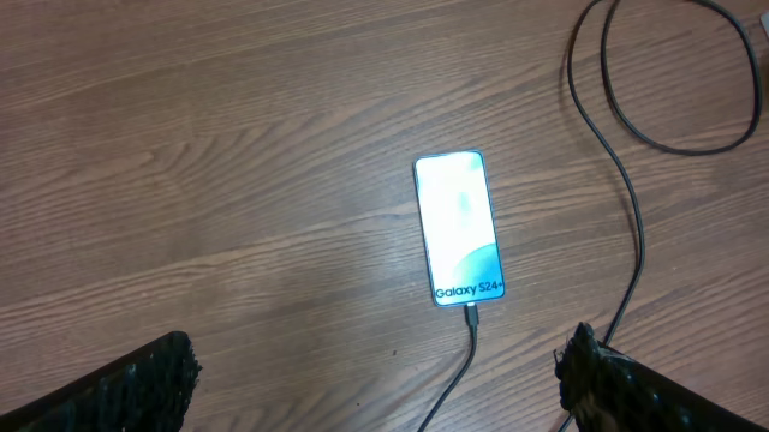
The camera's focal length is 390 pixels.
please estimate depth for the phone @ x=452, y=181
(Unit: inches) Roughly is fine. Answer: Approx. 16in
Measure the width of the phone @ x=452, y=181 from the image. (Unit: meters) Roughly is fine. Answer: Approx. 0.07m
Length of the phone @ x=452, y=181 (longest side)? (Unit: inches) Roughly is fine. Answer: Approx. 6in
